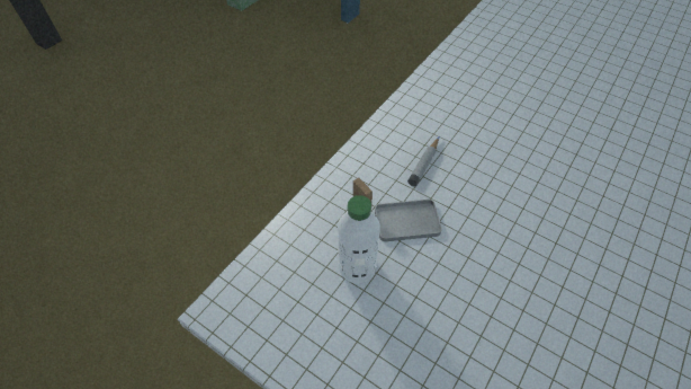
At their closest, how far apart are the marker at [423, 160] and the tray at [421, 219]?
3.3 centimetres
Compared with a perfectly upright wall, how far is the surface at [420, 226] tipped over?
90 deg
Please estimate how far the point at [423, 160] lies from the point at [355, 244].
27.3 centimetres
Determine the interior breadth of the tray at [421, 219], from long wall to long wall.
6.4 centimetres
